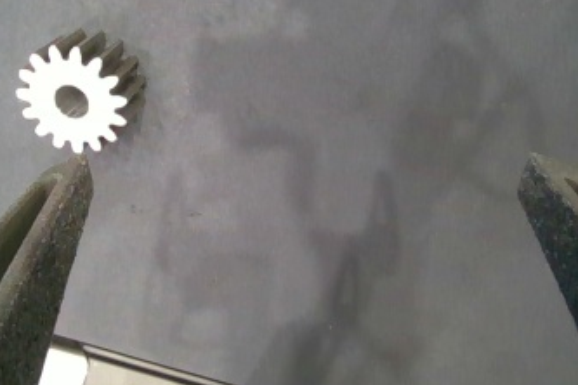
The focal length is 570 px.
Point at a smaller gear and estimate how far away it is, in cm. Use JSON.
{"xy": [82, 96], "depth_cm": 26.0}
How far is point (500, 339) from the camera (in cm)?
32.4
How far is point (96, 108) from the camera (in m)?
0.25
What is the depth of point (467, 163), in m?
0.27
